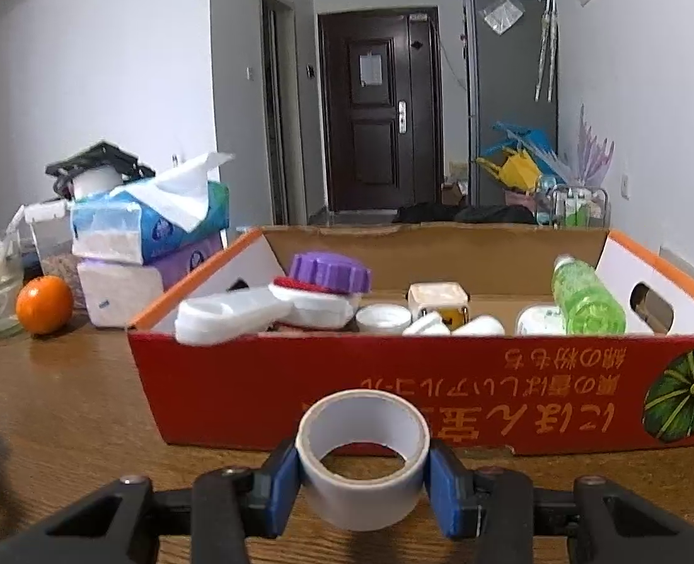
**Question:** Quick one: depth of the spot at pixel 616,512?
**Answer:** The spot at pixel 616,512 sits about 71 millimetres away.

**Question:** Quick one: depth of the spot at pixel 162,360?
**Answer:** The spot at pixel 162,360 sits about 217 millimetres away.

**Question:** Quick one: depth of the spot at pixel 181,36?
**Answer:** The spot at pixel 181,36 sits about 2412 millimetres away.

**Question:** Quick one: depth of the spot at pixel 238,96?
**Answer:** The spot at pixel 238,96 sits about 2867 millimetres away.

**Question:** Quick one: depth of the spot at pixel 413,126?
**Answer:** The spot at pixel 413,126 sits about 4474 millimetres away.

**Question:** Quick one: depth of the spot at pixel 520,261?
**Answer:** The spot at pixel 520,261 sits about 405 millimetres away.

